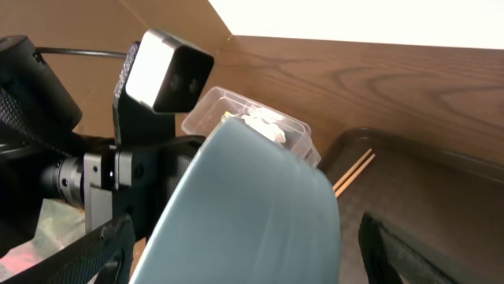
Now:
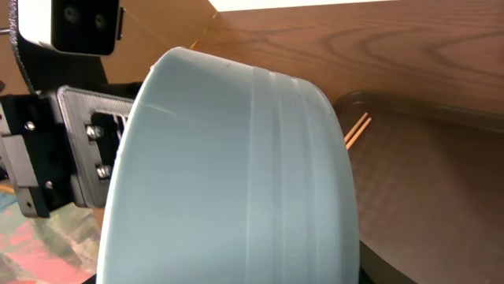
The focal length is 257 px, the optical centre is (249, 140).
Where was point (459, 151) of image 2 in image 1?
[459, 195]
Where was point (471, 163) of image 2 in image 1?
[470, 209]
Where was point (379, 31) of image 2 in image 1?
[388, 72]
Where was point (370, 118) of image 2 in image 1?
[374, 155]
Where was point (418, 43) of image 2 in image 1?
[424, 88]
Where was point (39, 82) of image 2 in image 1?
moved
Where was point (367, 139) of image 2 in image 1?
[370, 174]
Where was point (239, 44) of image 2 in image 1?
[251, 68]
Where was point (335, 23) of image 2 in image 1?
[345, 59]
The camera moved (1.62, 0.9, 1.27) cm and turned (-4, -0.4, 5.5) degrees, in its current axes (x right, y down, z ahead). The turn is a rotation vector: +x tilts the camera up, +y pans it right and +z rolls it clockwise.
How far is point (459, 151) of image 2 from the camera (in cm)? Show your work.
Match in image 1: (459, 195)
Lens distortion: small
Corrected for the turn = (459, 195) rotated by (4, 0.4, -5.5) degrees = (463, 157)
Parallax in y = 157 − 151 = 6 px, too small to triangulate
Depth by eye ≈ 31.2 cm
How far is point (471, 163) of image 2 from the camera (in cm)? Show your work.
Match in image 1: (470, 209)
Lens distortion: small
Corrected for the turn = (470, 209) rotated by (4, 0.4, -5.5) degrees = (475, 169)
Parallax in y = 169 − 163 = 6 px, too small to triangulate
Depth by eye ≈ 30.0 cm
